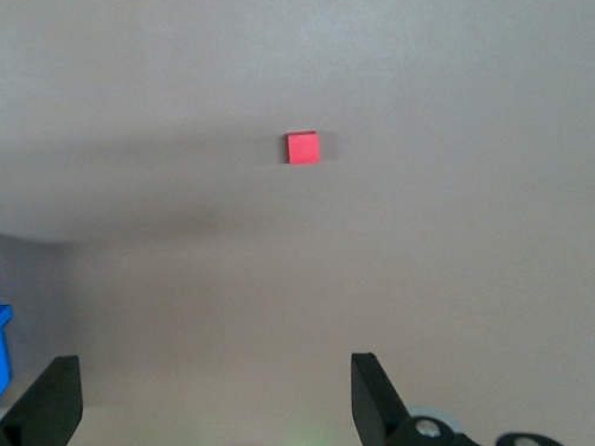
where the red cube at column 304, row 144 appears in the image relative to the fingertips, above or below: above
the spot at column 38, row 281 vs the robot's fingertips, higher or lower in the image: higher
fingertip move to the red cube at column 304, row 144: right: 8.3 centimetres / up: 7.4 centimetres / forward: 40.4 centimetres
